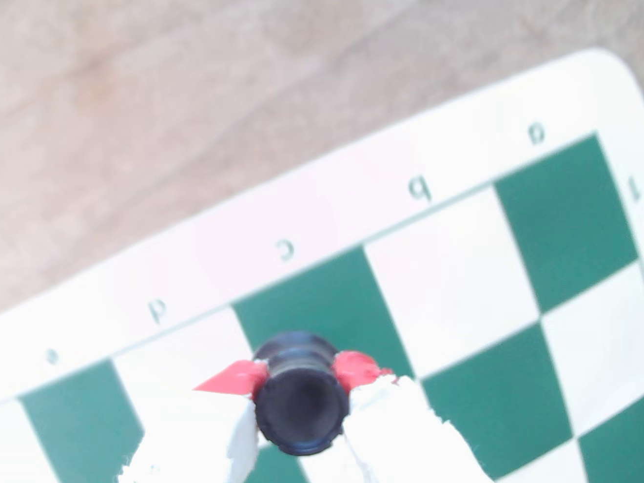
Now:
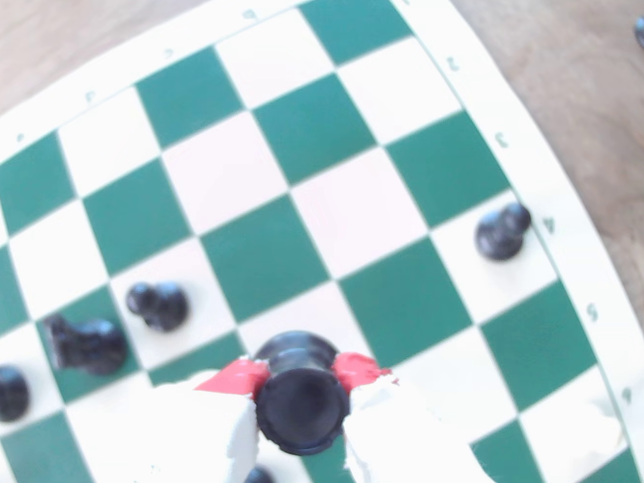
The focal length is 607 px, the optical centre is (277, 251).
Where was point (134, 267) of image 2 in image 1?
out of view
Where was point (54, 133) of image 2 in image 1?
[105, 360]
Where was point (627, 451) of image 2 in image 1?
out of view
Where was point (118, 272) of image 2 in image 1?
out of view
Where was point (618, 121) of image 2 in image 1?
out of view
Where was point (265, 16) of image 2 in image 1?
[450, 192]
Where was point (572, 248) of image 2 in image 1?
out of view
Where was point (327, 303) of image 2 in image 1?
out of view
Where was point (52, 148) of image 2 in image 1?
[106, 385]
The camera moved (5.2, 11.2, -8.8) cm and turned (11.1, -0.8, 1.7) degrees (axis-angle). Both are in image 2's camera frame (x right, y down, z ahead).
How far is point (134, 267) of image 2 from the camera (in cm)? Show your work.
Same point in image 1: out of view, so can't triangulate
Estimated depth: about 21.9 cm
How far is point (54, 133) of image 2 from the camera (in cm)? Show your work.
Same point in image 1: (105, 360)
Lens distortion: too large to triangulate
Estimated depth: about 23.8 cm
